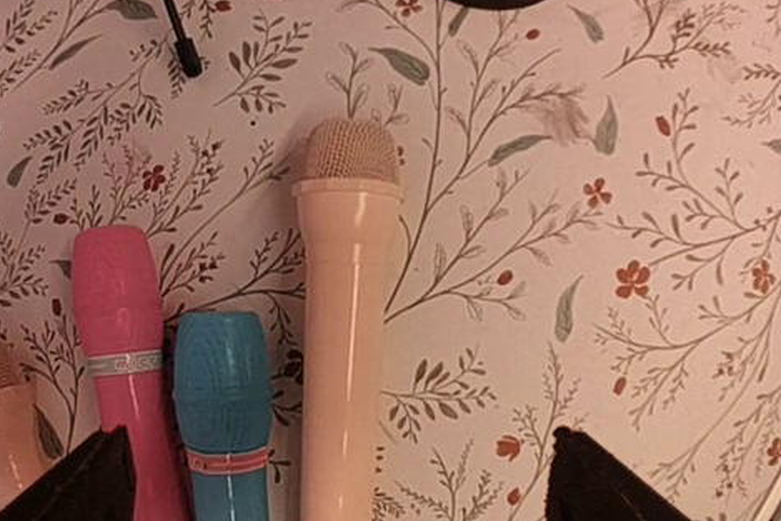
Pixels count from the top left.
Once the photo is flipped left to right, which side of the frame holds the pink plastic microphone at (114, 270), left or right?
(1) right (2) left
1
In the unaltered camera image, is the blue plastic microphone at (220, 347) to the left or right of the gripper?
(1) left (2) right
1
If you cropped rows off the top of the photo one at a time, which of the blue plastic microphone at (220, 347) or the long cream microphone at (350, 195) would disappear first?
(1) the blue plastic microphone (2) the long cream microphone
2
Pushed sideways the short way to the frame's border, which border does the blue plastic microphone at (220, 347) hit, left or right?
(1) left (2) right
1
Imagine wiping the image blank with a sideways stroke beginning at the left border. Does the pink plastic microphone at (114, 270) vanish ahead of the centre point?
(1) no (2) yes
2
